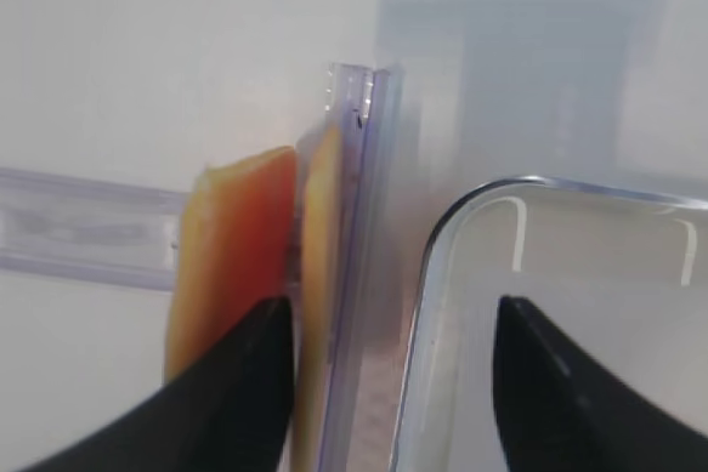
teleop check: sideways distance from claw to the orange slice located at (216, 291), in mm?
32 to the left
